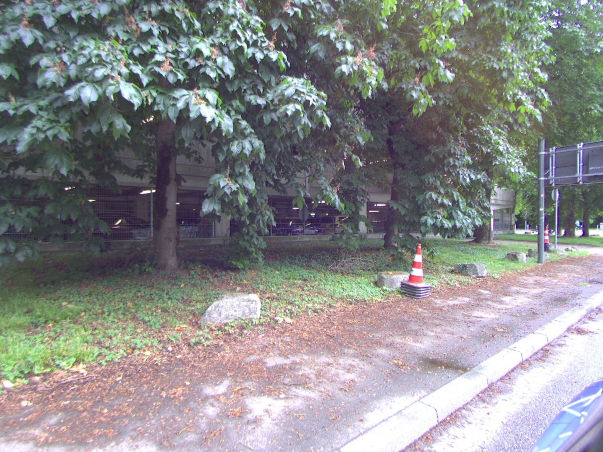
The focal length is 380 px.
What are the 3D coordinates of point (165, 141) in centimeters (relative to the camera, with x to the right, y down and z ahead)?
(-250, -149, 679)

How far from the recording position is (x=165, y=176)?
270 inches

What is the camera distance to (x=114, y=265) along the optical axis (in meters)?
6.95

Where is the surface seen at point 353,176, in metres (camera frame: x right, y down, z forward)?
(1.21, -1.14, 9.19)

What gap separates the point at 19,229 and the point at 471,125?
975 centimetres

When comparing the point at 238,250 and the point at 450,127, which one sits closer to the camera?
the point at 238,250

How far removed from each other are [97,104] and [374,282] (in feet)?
18.8

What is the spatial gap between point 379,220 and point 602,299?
1247 centimetres

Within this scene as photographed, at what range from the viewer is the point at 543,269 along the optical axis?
38.7 feet

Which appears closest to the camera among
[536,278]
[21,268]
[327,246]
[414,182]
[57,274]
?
[57,274]

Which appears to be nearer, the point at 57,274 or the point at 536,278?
the point at 57,274

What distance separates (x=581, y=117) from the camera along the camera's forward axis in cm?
1579

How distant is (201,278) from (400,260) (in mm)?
5134

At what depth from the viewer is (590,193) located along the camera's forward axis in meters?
31.2

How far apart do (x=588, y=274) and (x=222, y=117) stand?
11.6 metres

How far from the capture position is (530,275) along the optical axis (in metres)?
10.6

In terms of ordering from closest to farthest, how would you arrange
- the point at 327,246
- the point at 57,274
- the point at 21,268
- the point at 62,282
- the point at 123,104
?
the point at 123,104
the point at 62,282
the point at 57,274
the point at 21,268
the point at 327,246

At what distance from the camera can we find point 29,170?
9009 millimetres

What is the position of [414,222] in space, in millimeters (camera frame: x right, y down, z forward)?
(2839, -93, 9904)

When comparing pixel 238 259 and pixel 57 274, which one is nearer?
pixel 57 274

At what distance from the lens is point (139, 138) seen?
4.27m

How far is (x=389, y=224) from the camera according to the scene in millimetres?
12511

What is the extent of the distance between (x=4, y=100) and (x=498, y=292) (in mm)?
8334
